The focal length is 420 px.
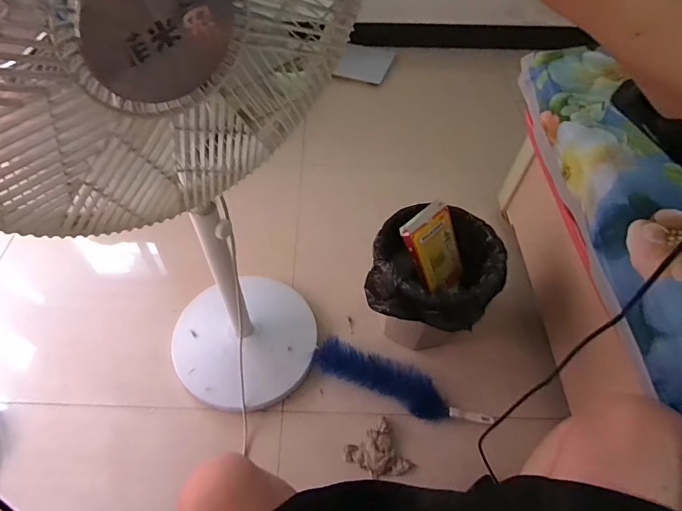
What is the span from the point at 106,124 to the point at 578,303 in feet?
3.477

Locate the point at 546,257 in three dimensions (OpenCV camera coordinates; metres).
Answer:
(0.560, 0.005, 1.173)

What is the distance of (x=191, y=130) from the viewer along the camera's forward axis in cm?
33.0

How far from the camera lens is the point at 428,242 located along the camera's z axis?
926 mm

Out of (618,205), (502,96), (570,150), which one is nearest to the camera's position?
(618,205)

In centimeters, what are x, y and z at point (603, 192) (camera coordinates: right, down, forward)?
(43.4, -10.4, 71.7)

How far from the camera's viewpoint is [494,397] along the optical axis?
3.139 feet

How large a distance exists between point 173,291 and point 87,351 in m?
0.253

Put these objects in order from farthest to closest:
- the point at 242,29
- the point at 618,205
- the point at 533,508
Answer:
the point at 618,205, the point at 533,508, the point at 242,29

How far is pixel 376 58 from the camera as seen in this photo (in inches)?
75.70

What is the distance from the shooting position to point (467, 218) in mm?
959

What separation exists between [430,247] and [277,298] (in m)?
0.386

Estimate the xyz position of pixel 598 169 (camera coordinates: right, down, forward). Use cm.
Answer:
(43.4, -14.6, 73.1)

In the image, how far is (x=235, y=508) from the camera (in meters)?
0.452

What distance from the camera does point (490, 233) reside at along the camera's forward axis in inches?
36.16

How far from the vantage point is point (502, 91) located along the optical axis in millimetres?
1580

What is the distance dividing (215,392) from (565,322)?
0.841 metres

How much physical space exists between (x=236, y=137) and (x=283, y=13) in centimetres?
11.2

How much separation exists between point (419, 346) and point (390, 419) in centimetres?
19.7

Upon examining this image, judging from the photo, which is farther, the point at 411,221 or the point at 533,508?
the point at 411,221

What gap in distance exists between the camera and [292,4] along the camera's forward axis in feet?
1.033
